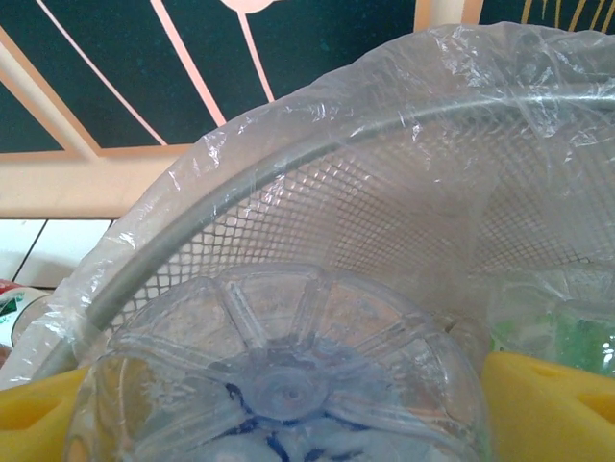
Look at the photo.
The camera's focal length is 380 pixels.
What lateral offset do the fingertips have to make up to be aligned with the bin at 317,193? Answer: right by 1 millimeter
Would the hand remain short of the bin at 317,193 following a 70 millimeters forward move along its axis? Yes or no? Answer: no
Gripper vs the bin at 317,193 in the camera picture: move up or move down to point straight at it? Answer: up
